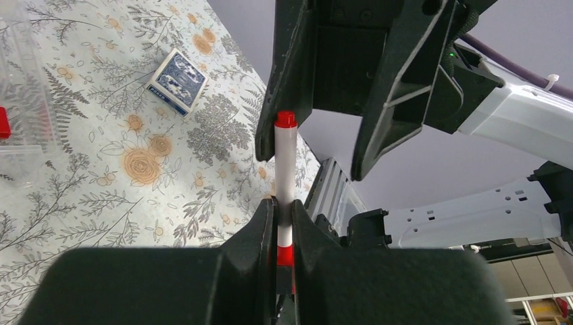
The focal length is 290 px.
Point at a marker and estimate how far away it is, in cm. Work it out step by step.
Pixel: (285, 124)
Endpoints: (285, 111), (285, 265)
Apparent size = 265 - 111 = 154 px
Physical size: about 6.5 cm
Depth = focal length * physical size / apparent size = 290 * 6.5 / 154 = 12.2 cm
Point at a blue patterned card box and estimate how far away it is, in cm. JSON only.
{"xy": [178, 81], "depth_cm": 40.3}
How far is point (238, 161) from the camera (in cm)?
46.7
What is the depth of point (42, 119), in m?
0.270
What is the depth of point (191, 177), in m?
0.383
